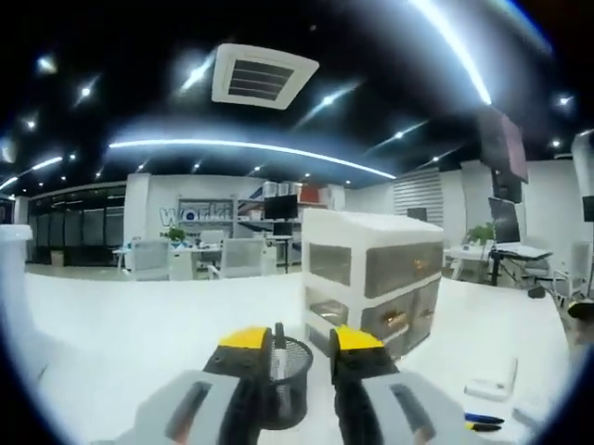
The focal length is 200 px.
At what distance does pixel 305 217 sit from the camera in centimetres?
31.8

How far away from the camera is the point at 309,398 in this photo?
19.7 centimetres

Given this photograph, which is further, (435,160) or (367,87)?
(435,160)

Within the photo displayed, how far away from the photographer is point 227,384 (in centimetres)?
5.6

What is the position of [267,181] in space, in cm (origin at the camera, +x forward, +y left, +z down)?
(554.0, 98.3, -159.5)

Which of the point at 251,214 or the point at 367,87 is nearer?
the point at 367,87

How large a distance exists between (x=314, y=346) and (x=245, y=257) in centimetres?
167.5

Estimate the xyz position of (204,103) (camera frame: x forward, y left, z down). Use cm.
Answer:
(204.3, 136.0, -186.4)

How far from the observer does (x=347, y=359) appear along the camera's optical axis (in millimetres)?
70

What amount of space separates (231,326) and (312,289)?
24.6 cm

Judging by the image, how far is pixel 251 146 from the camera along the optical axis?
3380 millimetres

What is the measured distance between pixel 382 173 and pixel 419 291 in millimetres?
5457

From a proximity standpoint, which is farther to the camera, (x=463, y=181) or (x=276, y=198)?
(x=463, y=181)

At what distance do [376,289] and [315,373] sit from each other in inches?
6.90

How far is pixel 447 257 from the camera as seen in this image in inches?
80.11

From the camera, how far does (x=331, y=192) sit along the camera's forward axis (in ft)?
19.25

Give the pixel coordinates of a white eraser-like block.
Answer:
[490, 382]

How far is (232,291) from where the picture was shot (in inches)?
26.94
